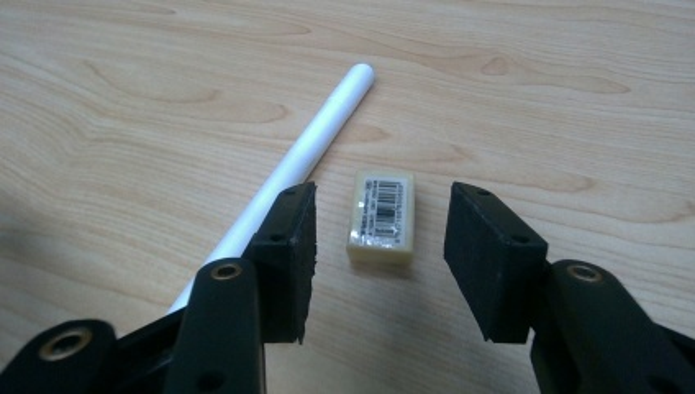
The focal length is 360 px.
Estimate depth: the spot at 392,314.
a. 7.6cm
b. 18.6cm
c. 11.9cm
c
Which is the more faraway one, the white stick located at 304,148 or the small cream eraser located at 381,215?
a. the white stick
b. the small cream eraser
a
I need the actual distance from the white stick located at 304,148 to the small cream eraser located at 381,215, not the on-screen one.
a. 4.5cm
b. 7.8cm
a
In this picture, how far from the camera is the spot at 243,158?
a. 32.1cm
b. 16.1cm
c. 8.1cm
b
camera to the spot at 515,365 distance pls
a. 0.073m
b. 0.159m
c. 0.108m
c
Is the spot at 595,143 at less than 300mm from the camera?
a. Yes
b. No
a
